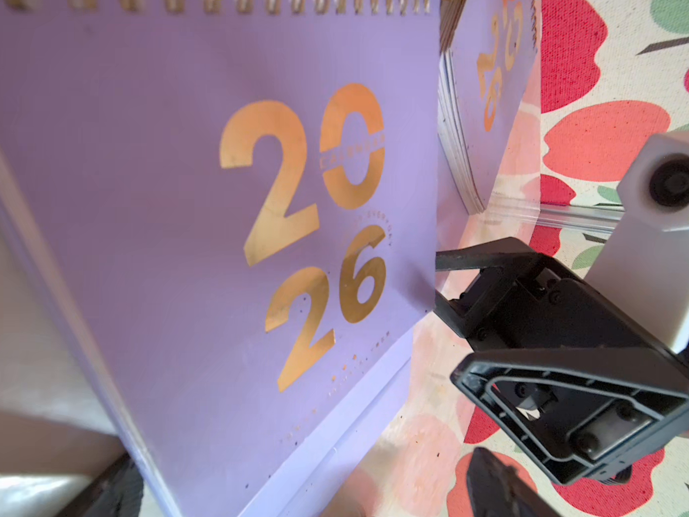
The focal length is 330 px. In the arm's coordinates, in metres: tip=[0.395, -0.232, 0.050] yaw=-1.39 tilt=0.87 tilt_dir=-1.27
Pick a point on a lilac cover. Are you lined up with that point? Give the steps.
Lilac cover: pixel (108, 92)
Going straight down, the gripper lands at: (252, 428)
Error right in the image: about -0.027 m
Error up in the image: about 0.088 m
Image right, in the arm's axes = (cos(yaw), sin(yaw)) = (cos(-1.39), sin(-1.39)) = (0.180, -0.984)
Image up, in the arm's axes = (-sin(yaw), cos(yaw)) = (0.984, 0.180)
Move = error right * image right + error up * image up = -0.027 * (0.180, -0.984) + 0.088 * (0.984, 0.180) = (0.082, 0.042) m
New position = tip + move = (0.395, -0.232) + (0.082, 0.042) = (0.477, -0.190) m
Distance to move = sqrt(0.082^2 + 0.042^2) = 0.092 m
Lined up (within 0.02 m)? 0.092 >= 0.02, so no
